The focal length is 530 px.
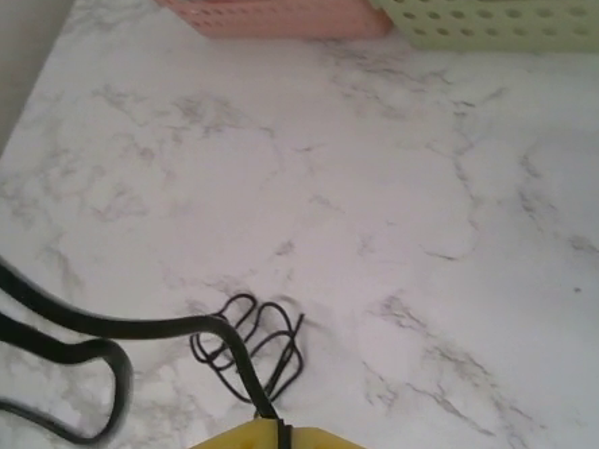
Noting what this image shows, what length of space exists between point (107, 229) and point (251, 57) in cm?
19.2

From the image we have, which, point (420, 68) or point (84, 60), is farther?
point (84, 60)

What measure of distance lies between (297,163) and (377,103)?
6.6 cm

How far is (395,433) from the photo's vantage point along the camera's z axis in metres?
0.27

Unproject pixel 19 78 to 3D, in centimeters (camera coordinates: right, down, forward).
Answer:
(-36.4, -19.0, 68.5)

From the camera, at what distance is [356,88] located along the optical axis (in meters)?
0.36

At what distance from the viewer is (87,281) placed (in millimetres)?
450

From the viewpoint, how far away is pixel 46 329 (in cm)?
45.8

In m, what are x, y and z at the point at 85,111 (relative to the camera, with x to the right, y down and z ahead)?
(-0.224, -0.118, 0.553)

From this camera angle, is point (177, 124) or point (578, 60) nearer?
point (578, 60)

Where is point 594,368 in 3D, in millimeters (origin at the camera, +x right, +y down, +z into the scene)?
(128, 63, 231)

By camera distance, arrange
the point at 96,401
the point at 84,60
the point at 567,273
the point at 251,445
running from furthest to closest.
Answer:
1. the point at 84,60
2. the point at 96,401
3. the point at 567,273
4. the point at 251,445

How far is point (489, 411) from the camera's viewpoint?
24.7cm

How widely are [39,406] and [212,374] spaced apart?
0.19 metres

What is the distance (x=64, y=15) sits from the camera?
71.7 cm

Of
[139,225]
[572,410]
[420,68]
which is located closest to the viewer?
[572,410]

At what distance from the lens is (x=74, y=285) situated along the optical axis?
1.502 feet

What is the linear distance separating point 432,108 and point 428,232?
7.9 cm

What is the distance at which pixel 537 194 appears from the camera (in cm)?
27.2

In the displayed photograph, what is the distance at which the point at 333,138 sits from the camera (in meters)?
0.36

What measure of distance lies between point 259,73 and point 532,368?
29.1cm

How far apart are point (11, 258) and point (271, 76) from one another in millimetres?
336

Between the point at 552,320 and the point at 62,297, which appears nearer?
the point at 552,320
